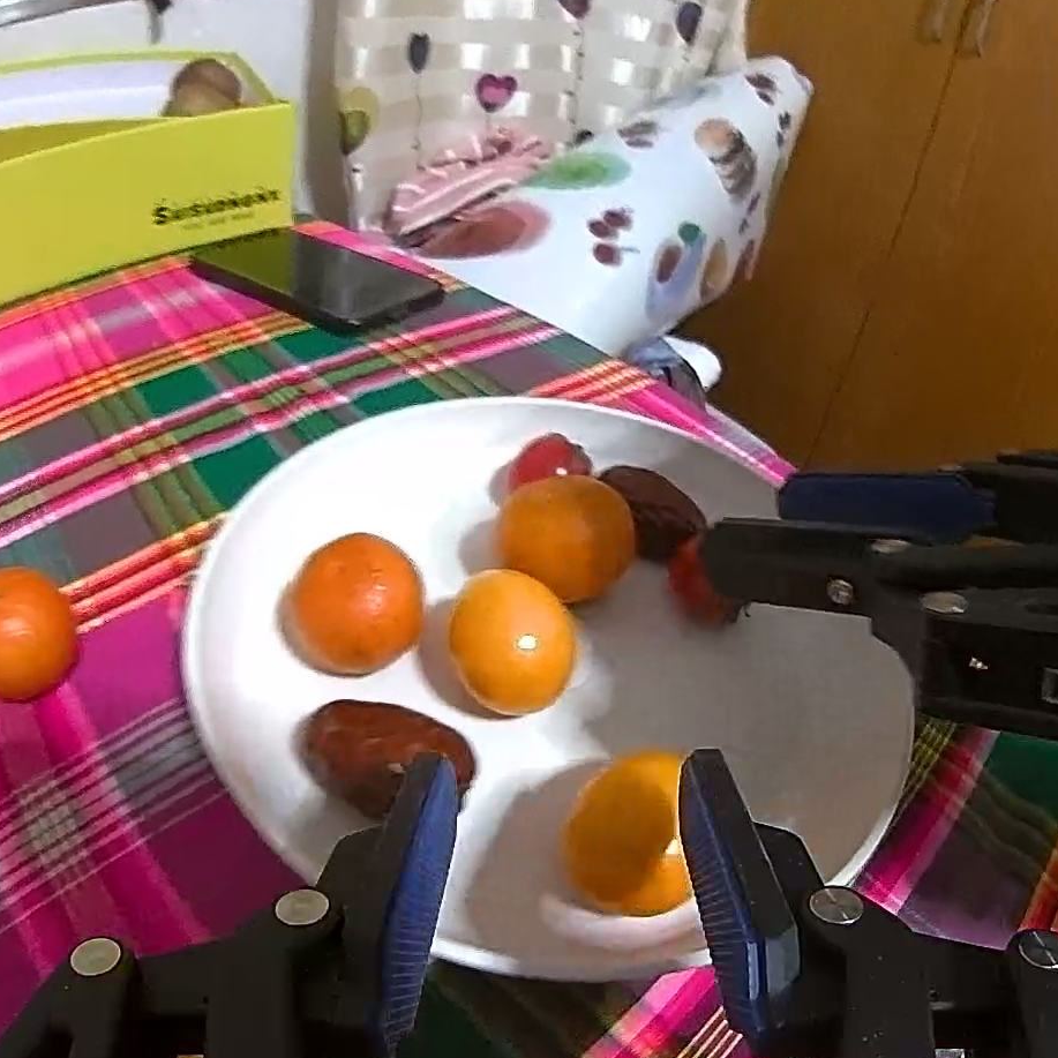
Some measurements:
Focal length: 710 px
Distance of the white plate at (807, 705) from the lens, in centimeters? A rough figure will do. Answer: 20 cm.
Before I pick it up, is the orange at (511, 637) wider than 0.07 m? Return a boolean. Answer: false
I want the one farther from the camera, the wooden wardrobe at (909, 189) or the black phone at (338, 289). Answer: The wooden wardrobe is further.
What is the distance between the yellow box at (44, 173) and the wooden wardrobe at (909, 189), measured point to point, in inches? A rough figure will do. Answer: roughly 35 in
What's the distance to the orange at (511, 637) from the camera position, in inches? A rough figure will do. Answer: 6 in or so.
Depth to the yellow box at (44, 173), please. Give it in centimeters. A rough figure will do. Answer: 28 cm.
